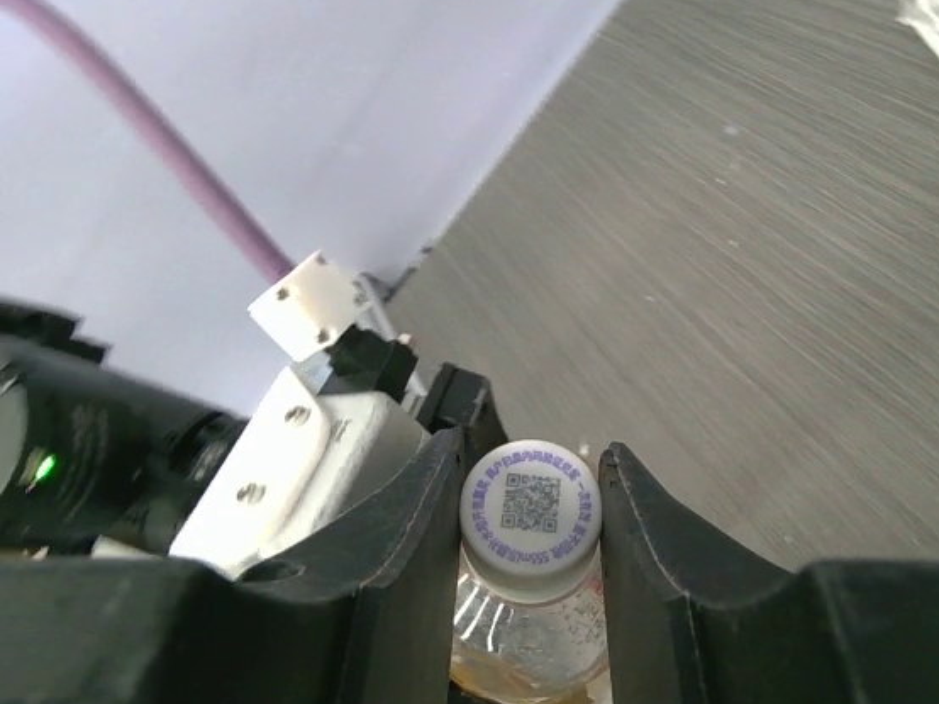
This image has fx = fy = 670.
- What's the QR code at x=533, y=497's width, in centimeters? Just the number.
= 1
- Say which is more distant from the camera: the bottle at x=529, y=642 or the QR code at x=533, y=497.
= bottle
